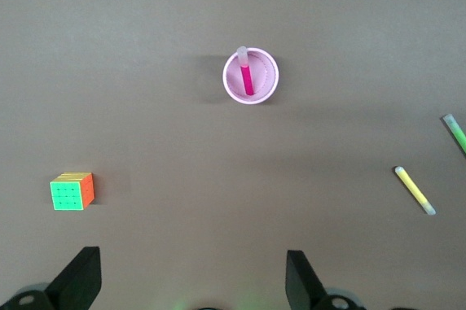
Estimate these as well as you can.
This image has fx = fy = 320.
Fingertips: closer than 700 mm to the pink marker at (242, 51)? yes
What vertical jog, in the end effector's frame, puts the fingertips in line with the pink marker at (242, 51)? up by 184 mm
